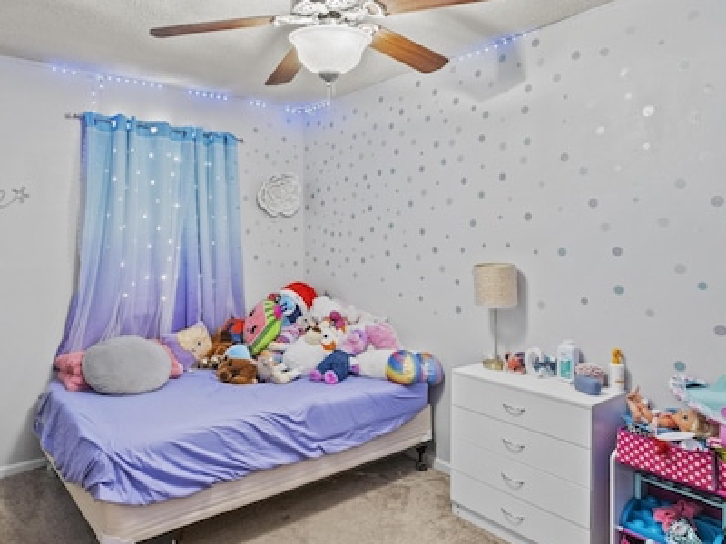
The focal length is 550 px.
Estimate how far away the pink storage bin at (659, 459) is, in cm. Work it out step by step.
Opposite edges: (615, 446), (717, 474)
Actual span ≈ 39.7 cm
Span in pixels = √((717 - 615)² + (474 - 446)²) = 106 px
Depth = focal length × actual span / span in pixels = 550 × 39.7 / 106 = 206.0 cm
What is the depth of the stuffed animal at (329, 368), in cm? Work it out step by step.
Opposite edges: (311, 380), (352, 355)
Actual span ≈ 27.7 cm
Span in pixels = √((352 - 311)² + (380 - 355)²) = 48 px
Depth = focal length × actual span / span in pixels = 550 × 27.7 / 48 = 317.4 cm
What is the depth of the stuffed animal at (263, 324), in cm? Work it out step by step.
Opposite edges: (260, 301), (260, 353)
Actual span ≈ 34.5 cm
Span in pixels = 353 - 301 = 52 px
Depth = focal length × actual span / span in pixels = 550 × 34.5 / 52 = 364.9 cm
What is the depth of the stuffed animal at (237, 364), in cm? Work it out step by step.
Opposite edges: (215, 369), (258, 369)
Actual span ≈ 24.5 cm
Span in pixels = 258 - 215 = 43 px
Depth = focal length × actual span / span in pixels = 550 × 24.5 / 43 = 313.4 cm
